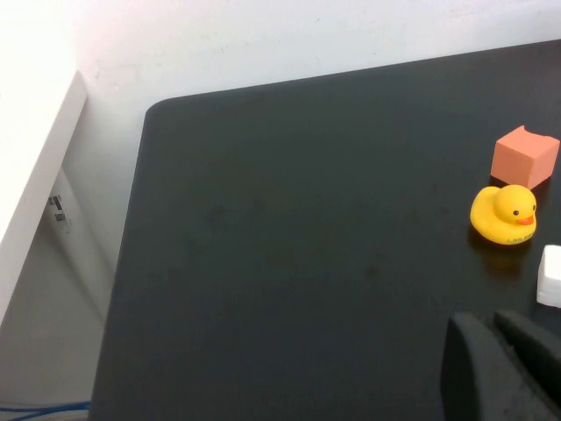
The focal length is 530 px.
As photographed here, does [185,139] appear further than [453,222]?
Yes

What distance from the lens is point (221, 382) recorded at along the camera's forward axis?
36.0cm

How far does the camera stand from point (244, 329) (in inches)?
15.37

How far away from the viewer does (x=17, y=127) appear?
1.883ft

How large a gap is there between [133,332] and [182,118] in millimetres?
323

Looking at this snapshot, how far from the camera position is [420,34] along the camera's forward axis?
0.675 metres

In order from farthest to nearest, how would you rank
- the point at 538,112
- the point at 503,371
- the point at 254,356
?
the point at 538,112 → the point at 254,356 → the point at 503,371

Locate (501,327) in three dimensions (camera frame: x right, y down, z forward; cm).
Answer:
(4.3, 2.2, 10.5)

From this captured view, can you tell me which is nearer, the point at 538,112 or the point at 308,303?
the point at 308,303

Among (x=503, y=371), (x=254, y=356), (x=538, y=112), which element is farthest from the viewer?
(x=538, y=112)

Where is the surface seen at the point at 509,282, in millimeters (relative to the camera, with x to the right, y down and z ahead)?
(166, 49, 394)

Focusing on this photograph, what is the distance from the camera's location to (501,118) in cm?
56.2

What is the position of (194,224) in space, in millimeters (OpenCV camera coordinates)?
(-82, 9, 490)

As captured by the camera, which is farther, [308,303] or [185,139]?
[185,139]

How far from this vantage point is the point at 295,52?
674 mm

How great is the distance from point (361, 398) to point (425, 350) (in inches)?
2.22

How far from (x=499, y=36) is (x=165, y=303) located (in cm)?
54.5

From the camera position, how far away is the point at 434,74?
2.156 feet

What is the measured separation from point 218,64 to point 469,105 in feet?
1.007

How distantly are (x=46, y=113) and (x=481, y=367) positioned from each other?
597 millimetres

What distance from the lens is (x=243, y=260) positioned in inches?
17.54

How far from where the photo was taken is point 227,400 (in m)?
0.349

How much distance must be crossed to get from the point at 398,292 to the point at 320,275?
62mm
